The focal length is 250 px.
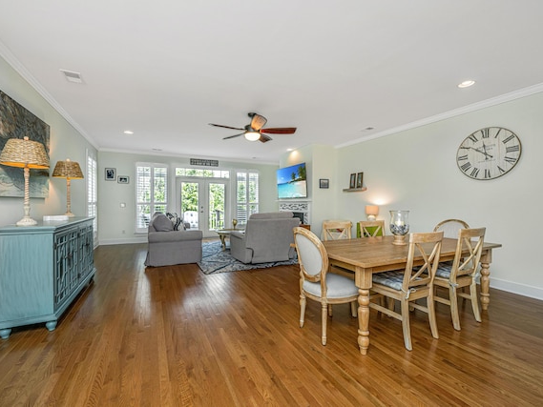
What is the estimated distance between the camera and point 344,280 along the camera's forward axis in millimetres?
2413

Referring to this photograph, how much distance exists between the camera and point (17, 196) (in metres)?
2.70

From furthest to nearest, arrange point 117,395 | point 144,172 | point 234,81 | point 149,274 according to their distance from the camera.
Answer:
1. point 144,172
2. point 149,274
3. point 234,81
4. point 117,395

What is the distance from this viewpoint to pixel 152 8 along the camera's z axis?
6.49 feet

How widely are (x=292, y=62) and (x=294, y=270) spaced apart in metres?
3.31

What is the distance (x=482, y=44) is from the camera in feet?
8.05

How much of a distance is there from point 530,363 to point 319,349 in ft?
5.20

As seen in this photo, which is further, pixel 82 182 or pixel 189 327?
pixel 82 182

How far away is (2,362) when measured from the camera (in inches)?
75.7

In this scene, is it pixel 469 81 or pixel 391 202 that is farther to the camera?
pixel 391 202

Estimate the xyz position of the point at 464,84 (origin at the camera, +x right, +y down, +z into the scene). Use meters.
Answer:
(2.48, -1.53, 3.27)

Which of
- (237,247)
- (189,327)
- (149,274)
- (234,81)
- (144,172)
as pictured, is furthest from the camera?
(144,172)

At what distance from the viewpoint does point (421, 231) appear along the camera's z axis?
4705 millimetres

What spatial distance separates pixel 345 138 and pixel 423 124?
1.76 metres

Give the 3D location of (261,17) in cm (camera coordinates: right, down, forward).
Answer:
(-8, -153, 210)

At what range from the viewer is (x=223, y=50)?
2.54 metres

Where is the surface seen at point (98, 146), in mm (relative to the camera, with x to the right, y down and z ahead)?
(-4738, -1568, 6963)

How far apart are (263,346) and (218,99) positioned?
3.25 meters

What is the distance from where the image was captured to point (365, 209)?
5.84m

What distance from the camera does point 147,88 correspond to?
3.39 m

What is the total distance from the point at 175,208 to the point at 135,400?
7.04 m

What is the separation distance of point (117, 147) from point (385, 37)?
7.19 metres

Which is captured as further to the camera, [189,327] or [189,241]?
[189,241]
